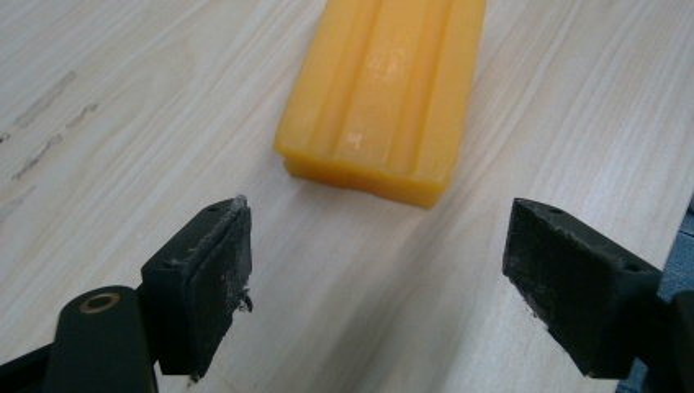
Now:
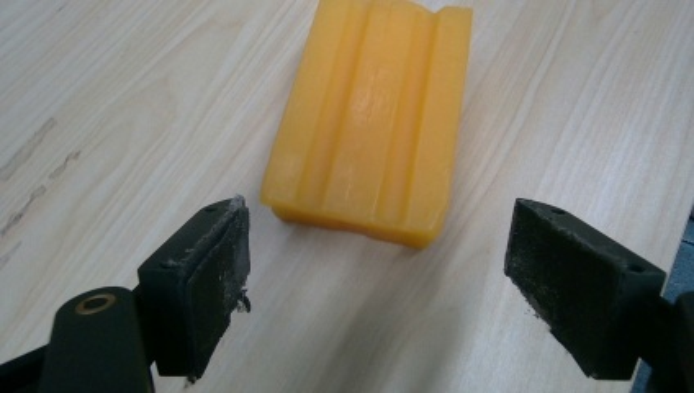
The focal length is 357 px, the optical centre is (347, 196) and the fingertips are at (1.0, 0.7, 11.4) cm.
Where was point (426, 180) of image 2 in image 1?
[437, 135]
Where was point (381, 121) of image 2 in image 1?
[396, 79]
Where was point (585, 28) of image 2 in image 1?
[597, 11]
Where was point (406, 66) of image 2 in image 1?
[422, 30]
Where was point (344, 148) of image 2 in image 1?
[358, 102]
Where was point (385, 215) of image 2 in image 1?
[395, 166]
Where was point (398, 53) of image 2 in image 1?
[415, 17]
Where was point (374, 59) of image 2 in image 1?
[390, 22]
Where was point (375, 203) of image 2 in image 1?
[386, 154]
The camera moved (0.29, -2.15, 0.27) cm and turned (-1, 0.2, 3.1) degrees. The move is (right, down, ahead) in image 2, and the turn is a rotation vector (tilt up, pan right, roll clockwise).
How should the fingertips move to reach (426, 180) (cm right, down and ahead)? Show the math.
In image 1: (437, 135)
Lens distortion: small
Corrected for the turn = (437, 135) rotated by (1, -0.2, -3.1) degrees = (432, 124)
Parallax in y = 124 - 180 = -56 px
Pixels from centre = 124 - 196 = -72 px
Depth = (focal length × move down - pixels from centre × move ahead) / parallax = (357 × (-2.15) - (-72) × 0.27) / (-56) = (-767.55 - (-19.44)) / (-56) = -748.11 / (-56) = 13.4 cm
Right of the camera = (x - centre x) × depth / focal length = (426 - 347) × 13.4 / 357 = 3.0 cm
Down from the camera = (y - centre y) × depth / focal length = (180 - 196) × 13.4 / 357 = -0.6 cm
Offset = (right, down, depth) - fingertips = (3.0, -0.6, 13.4) - (1.0, 0.7, 11.4) = (2.0, -1.3, 2.0) cm
If I closed now, would that point be between the fingertips? no
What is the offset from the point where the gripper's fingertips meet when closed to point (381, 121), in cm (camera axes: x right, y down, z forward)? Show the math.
In image 1: (396, 79)
Lens distortion: small
Corrected for the turn = (396, 79) rotated by (1, -0.2, -3.1) degrees = (388, 70)
Parallax in y = 70 - 121 = -51 px
Pixels from centre = 70 - 196 = -126 px
Depth = (focal length × move down - pixels from centre × move ahead) / parallax = (357 × (-2.15) - (-126) × 0.27) / (-51) = (-767.55 - (-34.02)) / (-51) = -733.53 / (-51) = 14.4 cm
Right of the camera = (x - centre x) × depth / focal length = (381 - 347) × 14.4 / 357 = 1.4 cm
Down from the camera = (y - centre y) × depth / focal length = (121 - 196) × 14.4 / 357 = -3.0 cm
Offset = (right, down, depth) - fingertips = (1.4, -3.0, 14.4) - (1.0, 0.7, 11.4) = (0.4, -3.7, 3.0) cm
If I closed now, would that point be between the fingertips? no
